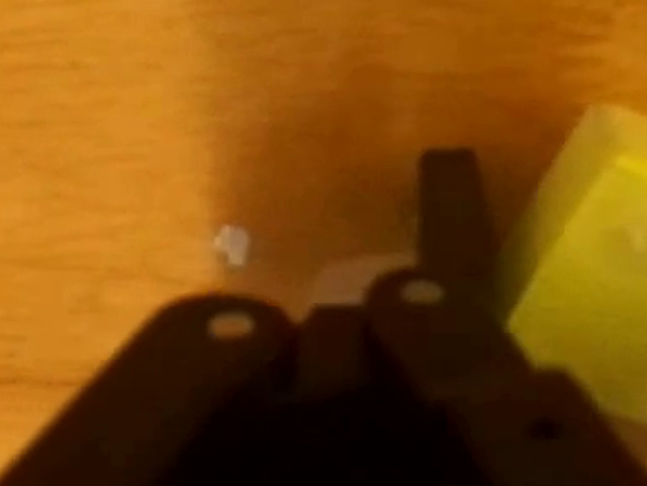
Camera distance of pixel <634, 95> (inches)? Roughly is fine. About 6 inches.
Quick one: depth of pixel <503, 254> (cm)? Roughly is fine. About 15 centimetres.
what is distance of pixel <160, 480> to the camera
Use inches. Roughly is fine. About 4 inches.
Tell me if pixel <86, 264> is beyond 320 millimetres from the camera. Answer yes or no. No.
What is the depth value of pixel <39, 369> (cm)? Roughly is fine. About 19 centimetres.
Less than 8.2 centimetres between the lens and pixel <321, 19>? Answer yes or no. No.
